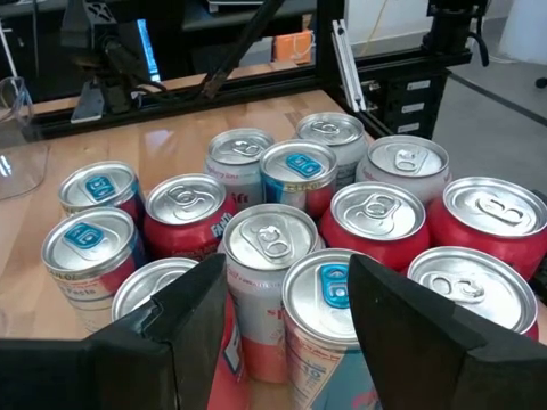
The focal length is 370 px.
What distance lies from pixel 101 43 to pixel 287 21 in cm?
60.4

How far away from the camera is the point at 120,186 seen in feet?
0.773

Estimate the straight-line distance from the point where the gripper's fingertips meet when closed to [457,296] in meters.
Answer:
0.108

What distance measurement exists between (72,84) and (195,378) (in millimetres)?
949

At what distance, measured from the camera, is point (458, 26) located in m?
0.690

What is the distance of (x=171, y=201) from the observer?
0.238m

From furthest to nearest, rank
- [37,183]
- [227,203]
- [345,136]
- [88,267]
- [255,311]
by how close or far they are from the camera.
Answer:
[37,183], [345,136], [227,203], [255,311], [88,267]

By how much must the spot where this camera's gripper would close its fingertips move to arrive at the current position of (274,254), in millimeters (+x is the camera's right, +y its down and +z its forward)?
(-1, 6, 90)

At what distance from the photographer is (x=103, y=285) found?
188 millimetres

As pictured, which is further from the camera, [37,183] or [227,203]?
[37,183]

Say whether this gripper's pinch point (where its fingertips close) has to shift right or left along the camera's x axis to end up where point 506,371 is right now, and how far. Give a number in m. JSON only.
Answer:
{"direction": "right", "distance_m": 0.029}

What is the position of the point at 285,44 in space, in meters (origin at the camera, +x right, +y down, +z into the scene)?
(0.030, -0.441, 1.026)

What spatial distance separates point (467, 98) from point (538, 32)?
801 mm

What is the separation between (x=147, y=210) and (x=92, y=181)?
0.152ft

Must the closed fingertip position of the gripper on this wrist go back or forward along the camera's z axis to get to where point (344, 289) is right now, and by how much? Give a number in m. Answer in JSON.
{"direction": "forward", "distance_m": 0.056}

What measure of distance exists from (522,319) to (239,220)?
0.144m

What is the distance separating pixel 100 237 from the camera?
19.7 centimetres

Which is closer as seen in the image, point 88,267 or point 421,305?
point 421,305

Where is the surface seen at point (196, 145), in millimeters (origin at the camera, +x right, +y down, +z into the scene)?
(-114, -88, 537)

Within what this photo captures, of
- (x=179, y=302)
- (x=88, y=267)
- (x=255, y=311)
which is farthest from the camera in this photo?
(x=255, y=311)

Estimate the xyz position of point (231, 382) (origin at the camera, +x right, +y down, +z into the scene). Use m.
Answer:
(-0.023, 0.097, 0.199)

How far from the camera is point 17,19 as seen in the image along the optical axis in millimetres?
776

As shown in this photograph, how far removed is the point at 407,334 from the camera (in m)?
0.072

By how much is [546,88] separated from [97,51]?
3.014 metres

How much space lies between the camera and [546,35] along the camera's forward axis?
2761mm

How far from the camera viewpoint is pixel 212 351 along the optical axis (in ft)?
0.291

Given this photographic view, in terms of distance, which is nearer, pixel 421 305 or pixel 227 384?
pixel 421 305
